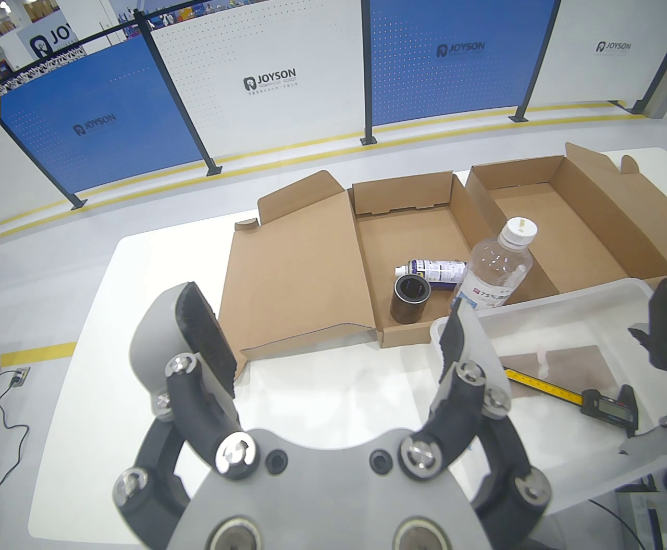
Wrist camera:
Tell me the distance from the camera to the point at (530, 101). Report lengths in m. Answer in JSON.
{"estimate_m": 2.199}
Estimate the camera's range to the point at (457, 96). Report lengths in m. Answer in JSON.
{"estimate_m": 2.074}
Any idea how far the point at (394, 378) is from the point at (518, 389), in m? Answer in JSON.
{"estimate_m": 0.167}
how far between the point at (576, 463) and the point at (559, 106)
Report lengths in m. Answer in JSON.
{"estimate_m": 3.461}
Taking depth into account, what's the distance between the point at (530, 101) and the point at (287, 313), in m? Answer in JSON.
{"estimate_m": 3.224}
